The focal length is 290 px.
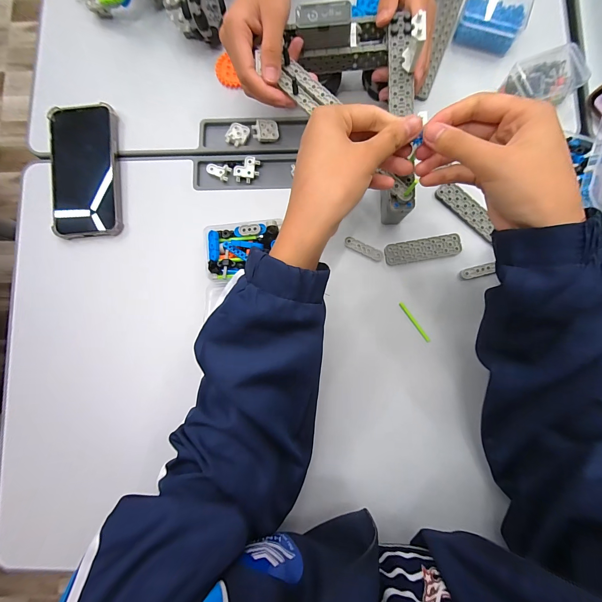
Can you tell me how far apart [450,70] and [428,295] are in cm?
29.2

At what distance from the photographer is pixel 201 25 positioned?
34.7cm

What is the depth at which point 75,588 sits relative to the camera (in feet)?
0.597

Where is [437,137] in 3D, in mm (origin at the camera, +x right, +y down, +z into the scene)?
(106, -126, 226)

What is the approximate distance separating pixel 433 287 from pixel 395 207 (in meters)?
0.110

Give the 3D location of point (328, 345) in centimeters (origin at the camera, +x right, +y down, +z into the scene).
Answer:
(3.3, 5.3, 34.8)

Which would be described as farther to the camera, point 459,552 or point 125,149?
point 125,149

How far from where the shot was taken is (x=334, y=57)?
0.317m

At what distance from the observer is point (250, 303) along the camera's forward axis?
8.70 inches

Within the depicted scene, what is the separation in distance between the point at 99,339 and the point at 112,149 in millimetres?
290

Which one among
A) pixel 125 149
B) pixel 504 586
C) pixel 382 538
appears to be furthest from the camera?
pixel 125 149

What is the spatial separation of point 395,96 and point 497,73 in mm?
191

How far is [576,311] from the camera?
20.4cm

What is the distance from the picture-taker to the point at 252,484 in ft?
0.800

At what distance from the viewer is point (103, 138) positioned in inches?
14.32

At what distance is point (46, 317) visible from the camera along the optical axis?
393 millimetres

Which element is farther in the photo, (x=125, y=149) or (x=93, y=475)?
(x=93, y=475)

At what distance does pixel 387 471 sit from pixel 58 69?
2.138 ft

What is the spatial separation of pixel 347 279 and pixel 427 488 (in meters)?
0.251

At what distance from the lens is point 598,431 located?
0.232 m

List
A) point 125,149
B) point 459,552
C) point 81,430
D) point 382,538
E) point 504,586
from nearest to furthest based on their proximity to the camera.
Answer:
1. point 504,586
2. point 459,552
3. point 382,538
4. point 125,149
5. point 81,430

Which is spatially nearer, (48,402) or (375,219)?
(375,219)

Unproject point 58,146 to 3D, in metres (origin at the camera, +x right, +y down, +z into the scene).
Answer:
(-0.300, -0.192, 0.362)
